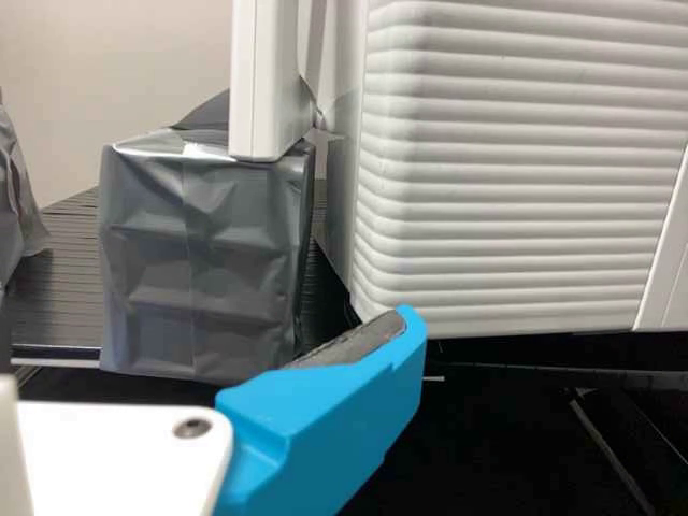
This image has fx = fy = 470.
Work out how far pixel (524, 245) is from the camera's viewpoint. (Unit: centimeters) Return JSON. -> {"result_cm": 19.1}
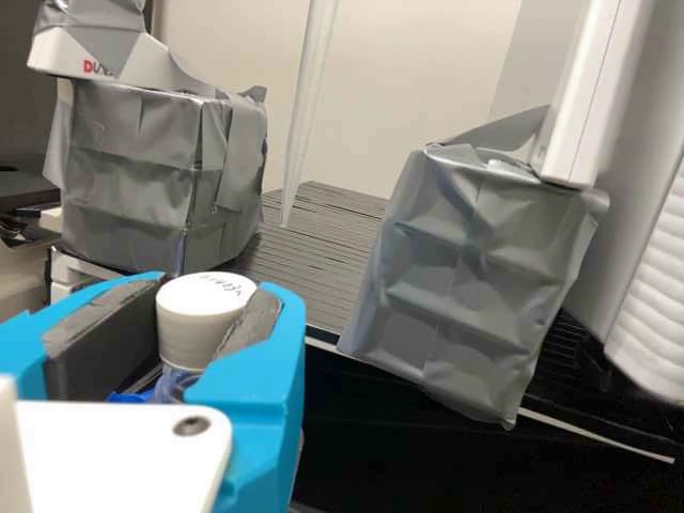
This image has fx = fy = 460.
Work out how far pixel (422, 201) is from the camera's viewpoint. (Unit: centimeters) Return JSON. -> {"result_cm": 21.0}
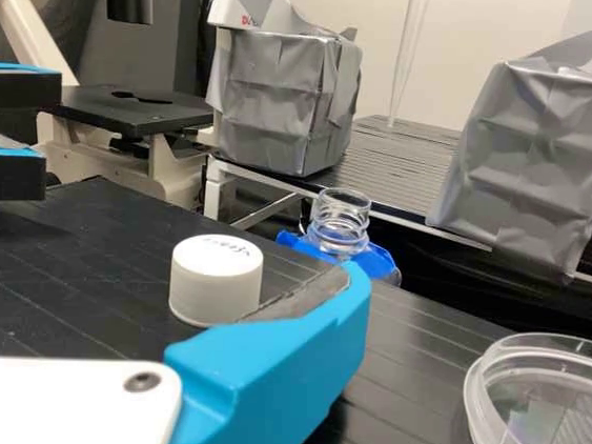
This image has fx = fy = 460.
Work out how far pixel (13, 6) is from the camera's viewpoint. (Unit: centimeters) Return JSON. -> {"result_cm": 53.5}
